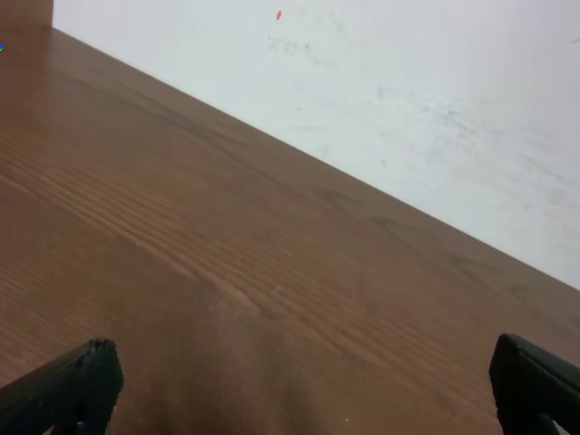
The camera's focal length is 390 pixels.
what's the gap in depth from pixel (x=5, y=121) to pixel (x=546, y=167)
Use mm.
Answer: 131 mm.
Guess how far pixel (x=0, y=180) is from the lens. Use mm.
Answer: 340 mm.
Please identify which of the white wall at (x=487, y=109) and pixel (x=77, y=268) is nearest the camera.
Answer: Pixel (x=77, y=268).
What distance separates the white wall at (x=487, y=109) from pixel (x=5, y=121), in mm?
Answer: 577 mm.
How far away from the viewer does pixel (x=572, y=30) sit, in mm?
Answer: 463 mm.
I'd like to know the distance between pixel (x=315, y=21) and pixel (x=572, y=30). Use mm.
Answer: 317 mm.
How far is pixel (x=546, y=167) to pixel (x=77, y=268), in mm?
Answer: 583 mm.
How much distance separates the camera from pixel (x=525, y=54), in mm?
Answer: 487 mm.
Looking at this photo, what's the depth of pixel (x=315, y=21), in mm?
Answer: 537 mm.
